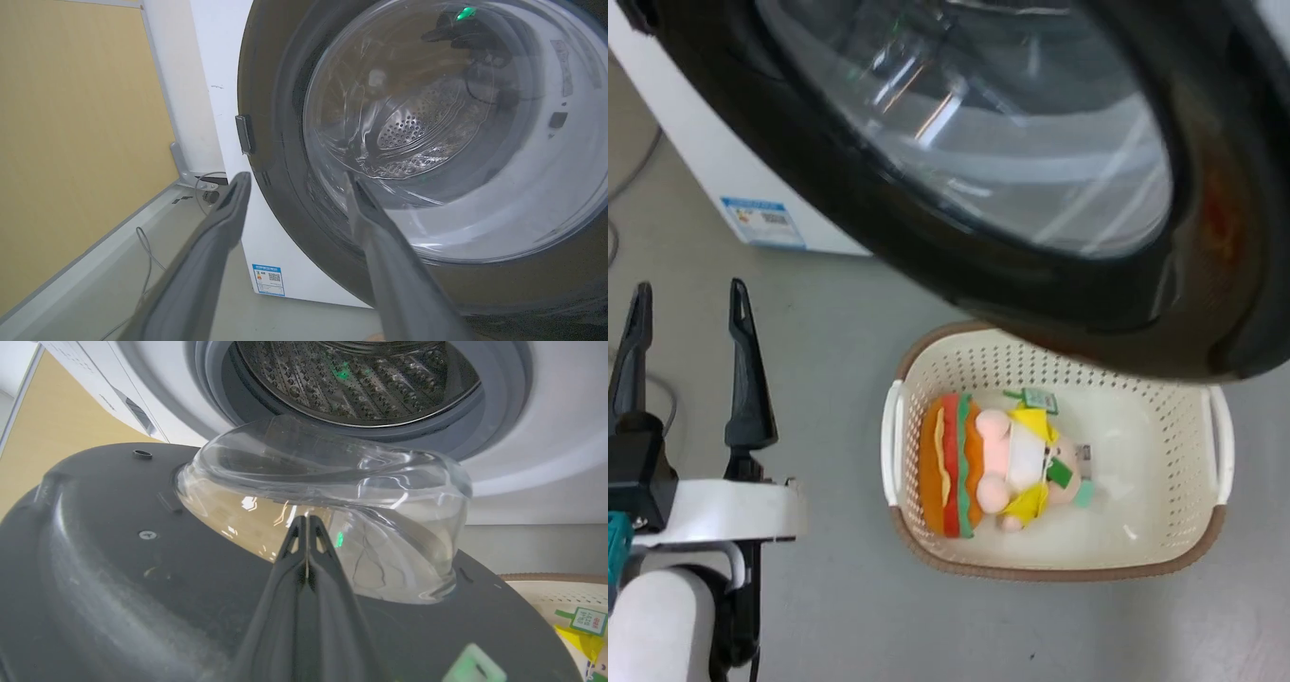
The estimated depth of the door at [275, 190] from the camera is 38.4 cm.
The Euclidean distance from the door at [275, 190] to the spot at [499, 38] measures 36.8 cm.
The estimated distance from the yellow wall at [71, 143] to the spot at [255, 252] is 63.1 cm.
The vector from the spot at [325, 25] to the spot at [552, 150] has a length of 37.0 cm.
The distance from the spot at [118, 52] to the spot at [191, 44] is 23.5 cm.
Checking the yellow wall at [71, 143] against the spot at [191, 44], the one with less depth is the yellow wall at [71, 143].
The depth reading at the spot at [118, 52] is 74.4 cm.
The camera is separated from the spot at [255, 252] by 51.3 cm.
